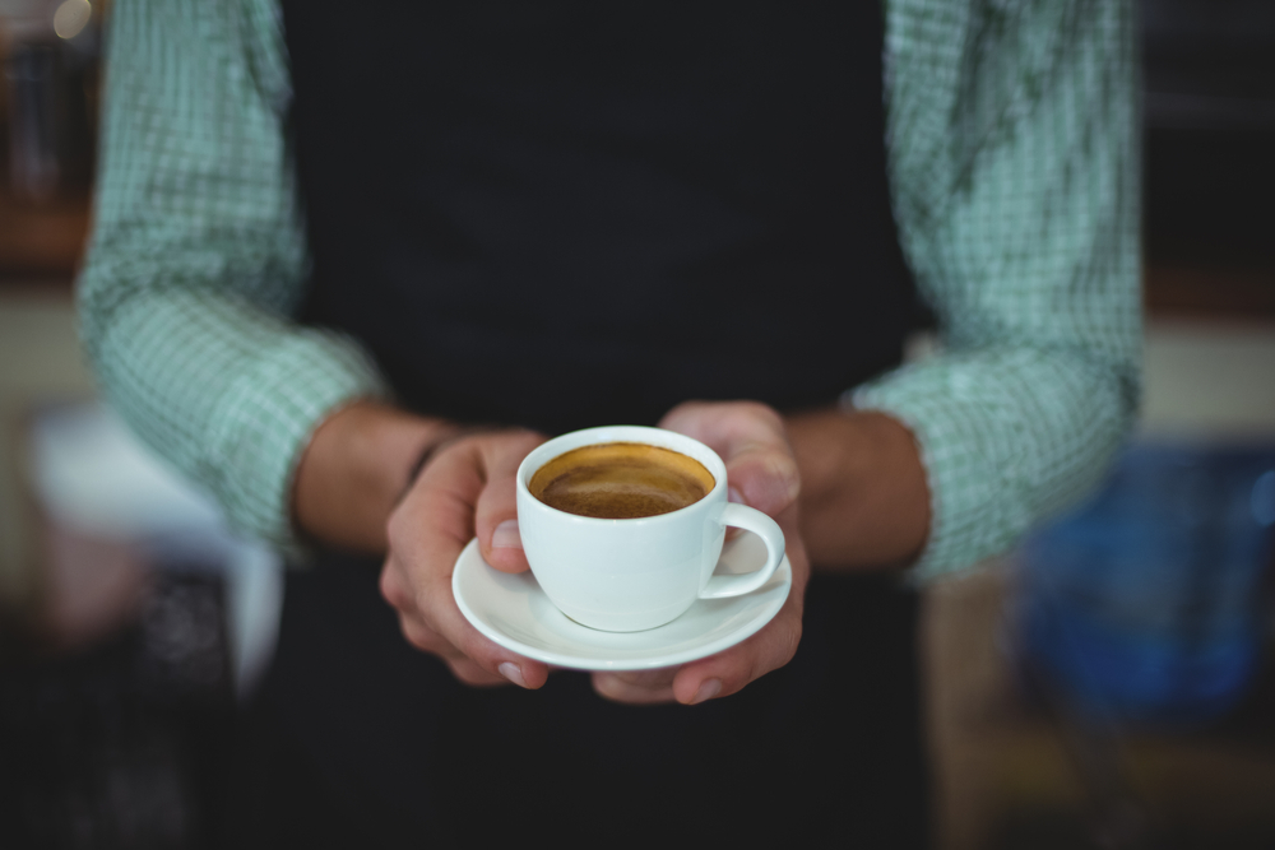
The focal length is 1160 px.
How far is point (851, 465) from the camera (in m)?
0.620
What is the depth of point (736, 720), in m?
0.701
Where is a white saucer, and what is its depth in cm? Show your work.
Location: (615, 650)
Edge pixels: (467, 617), (778, 612)
Size in the image = √((778 - 467)² + (617 - 612)²) = 311 px
Real size ≈ 13.2 cm
Depth = focal length × real size / size in the image = 1160 × 13.2 / 311 = 49.2 cm
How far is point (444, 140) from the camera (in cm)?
65.5
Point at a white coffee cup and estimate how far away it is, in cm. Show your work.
Location: (640, 546)
Edge pixels: (520, 533), (783, 551)
Size in the image = √((783 - 520)² + (551 - 533)²) = 264 px
Real size ≈ 11.0 cm
Depth = focal length × real size / size in the image = 1160 × 11.0 / 264 = 48.3 cm
